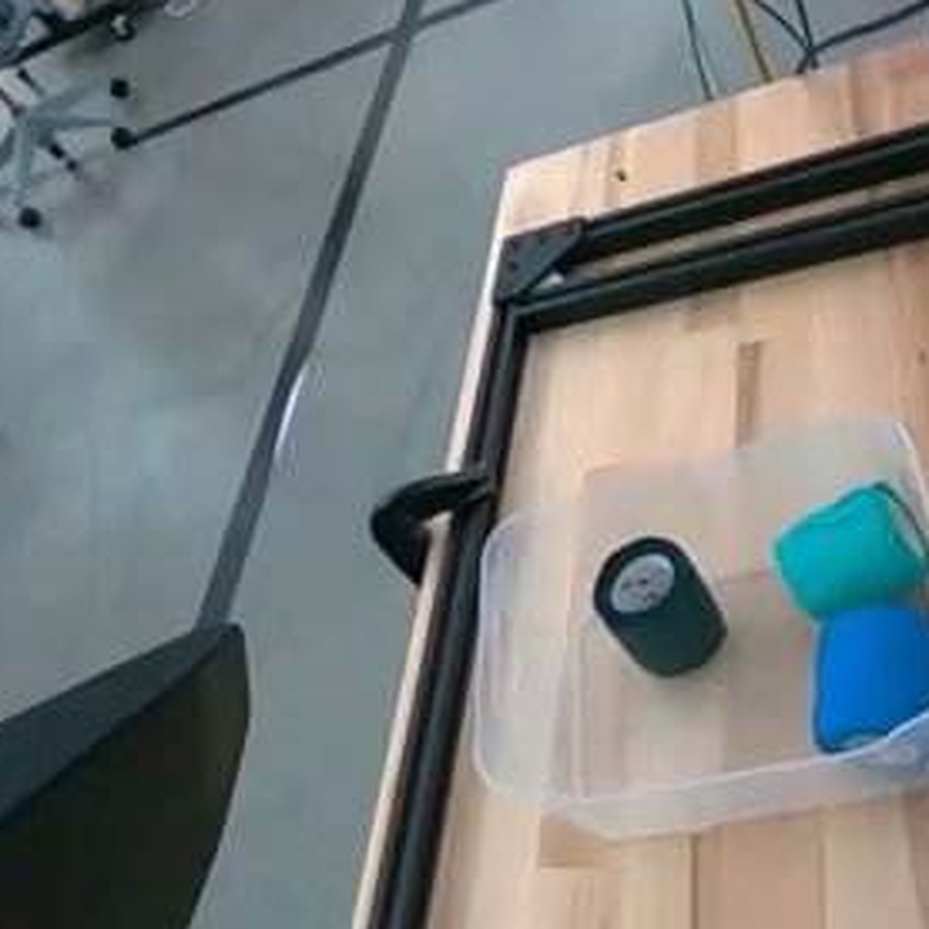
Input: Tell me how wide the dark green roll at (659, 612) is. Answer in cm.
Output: About 4.5 centimetres
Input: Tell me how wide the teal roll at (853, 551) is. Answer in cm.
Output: About 6.0 centimetres
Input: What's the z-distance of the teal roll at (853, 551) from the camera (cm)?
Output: About 44.6 centimetres
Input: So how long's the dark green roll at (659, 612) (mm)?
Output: About 66 millimetres
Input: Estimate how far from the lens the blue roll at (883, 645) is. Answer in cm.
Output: About 42.5 centimetres
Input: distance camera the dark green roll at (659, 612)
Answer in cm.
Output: About 47.9 centimetres
